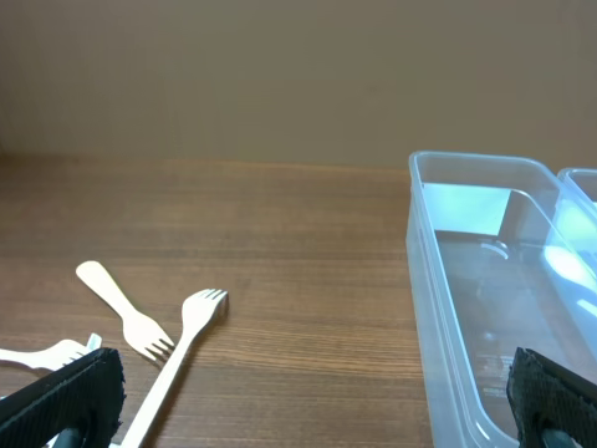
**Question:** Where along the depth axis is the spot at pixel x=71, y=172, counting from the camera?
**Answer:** I'd say 23.4 inches.

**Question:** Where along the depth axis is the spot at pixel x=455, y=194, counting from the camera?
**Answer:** I'd say 16.3 inches.

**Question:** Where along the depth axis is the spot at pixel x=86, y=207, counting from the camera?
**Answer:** I'd say 19.9 inches.

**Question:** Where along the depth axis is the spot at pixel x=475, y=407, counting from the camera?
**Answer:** I'd say 6.5 inches.

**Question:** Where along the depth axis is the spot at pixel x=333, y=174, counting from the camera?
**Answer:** I'd say 22.9 inches.

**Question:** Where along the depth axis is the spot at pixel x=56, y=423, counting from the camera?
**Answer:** I'd say 2.9 inches.

